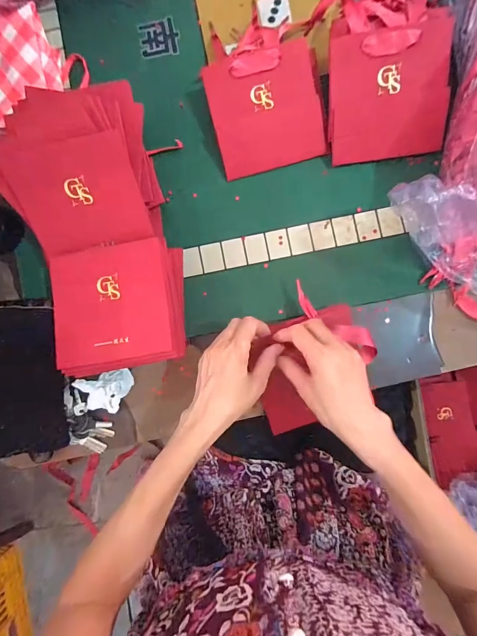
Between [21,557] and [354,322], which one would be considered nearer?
[354,322]

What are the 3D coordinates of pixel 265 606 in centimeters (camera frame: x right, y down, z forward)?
(2.2, 23.8, 27.0)

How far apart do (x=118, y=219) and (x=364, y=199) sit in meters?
0.321

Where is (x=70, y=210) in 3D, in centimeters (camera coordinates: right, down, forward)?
(-19.9, -12.7, 38.7)

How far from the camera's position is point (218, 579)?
312 mm

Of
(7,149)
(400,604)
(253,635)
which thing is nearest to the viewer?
(253,635)

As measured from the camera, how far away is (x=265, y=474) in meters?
0.476

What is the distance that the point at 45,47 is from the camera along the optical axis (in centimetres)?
42.8

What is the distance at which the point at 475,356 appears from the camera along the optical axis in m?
0.423

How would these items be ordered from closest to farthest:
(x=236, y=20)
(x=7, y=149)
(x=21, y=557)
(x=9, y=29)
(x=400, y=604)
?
(x=400, y=604) < (x=7, y=149) < (x=9, y=29) < (x=236, y=20) < (x=21, y=557)

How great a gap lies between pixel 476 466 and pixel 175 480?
2.334ft

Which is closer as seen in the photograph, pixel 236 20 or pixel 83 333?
pixel 83 333

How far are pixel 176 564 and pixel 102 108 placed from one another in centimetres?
56.3

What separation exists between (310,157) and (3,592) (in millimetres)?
1239

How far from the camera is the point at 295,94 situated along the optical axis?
0.426 metres

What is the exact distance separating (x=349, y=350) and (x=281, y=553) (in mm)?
220

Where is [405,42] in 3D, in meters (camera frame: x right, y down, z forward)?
(0.198, -0.328, 0.388)

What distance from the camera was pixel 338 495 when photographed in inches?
19.04

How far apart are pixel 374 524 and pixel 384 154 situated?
500 mm

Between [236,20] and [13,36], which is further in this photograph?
[236,20]

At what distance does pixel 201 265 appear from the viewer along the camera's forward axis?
45.3cm

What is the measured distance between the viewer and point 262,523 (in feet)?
1.368

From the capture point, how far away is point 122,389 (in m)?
0.444
